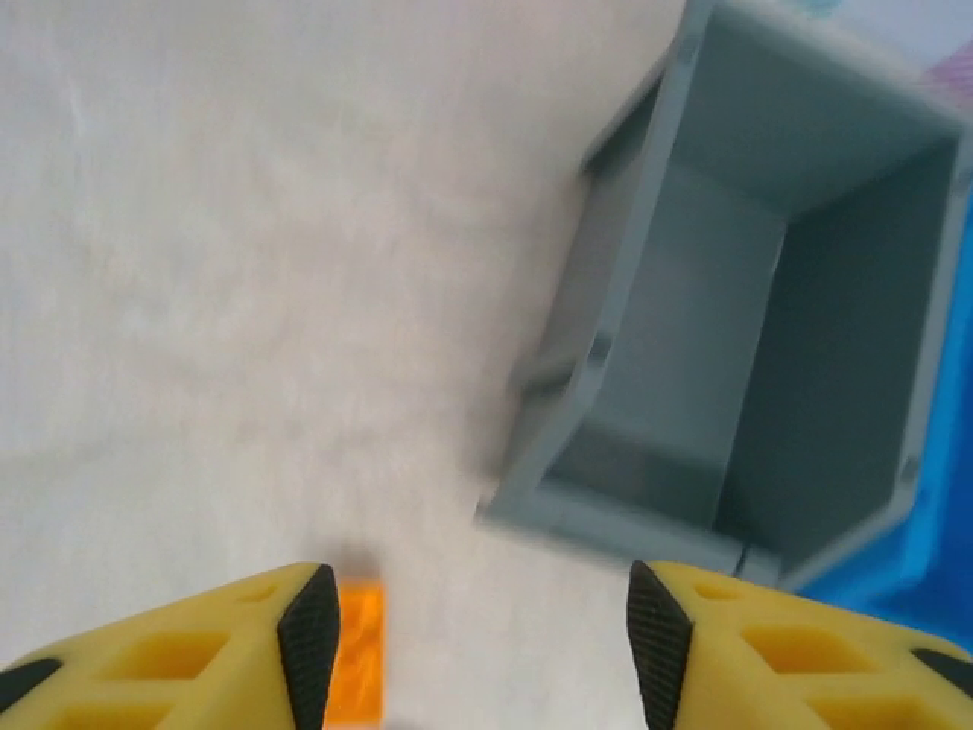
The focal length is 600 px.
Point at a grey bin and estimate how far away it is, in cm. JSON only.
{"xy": [759, 350], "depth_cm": 36.1}
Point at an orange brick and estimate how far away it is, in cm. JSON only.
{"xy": [358, 645], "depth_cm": 28.0}
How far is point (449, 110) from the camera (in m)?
0.348
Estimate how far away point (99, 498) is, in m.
0.284
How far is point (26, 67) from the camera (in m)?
0.303
